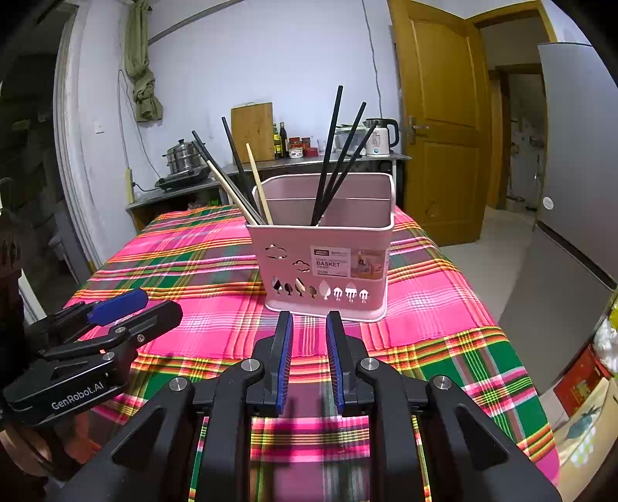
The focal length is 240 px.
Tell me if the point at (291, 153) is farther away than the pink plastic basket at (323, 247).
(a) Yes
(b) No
(a) Yes
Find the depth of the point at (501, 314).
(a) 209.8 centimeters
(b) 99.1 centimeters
(b) 99.1 centimeters
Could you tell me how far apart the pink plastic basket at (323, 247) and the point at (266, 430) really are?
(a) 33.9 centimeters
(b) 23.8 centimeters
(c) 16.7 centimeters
(c) 16.7 centimeters
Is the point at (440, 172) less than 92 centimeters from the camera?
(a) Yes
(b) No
(b) No
